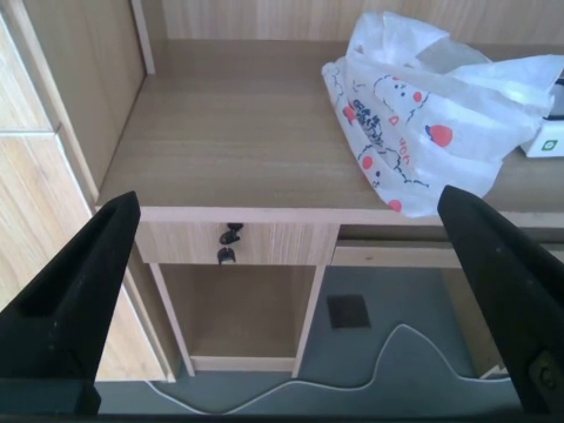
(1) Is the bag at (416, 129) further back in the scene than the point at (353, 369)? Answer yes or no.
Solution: No.
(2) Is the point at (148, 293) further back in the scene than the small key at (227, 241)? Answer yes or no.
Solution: Yes.
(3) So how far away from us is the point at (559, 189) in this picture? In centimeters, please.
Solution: Roughly 53.5 cm.
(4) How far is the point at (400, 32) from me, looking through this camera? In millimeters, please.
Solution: Roughly 604 mm.
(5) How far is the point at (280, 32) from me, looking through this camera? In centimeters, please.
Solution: Roughly 73.9 cm.
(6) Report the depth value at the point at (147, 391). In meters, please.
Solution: Roughly 0.928 m.
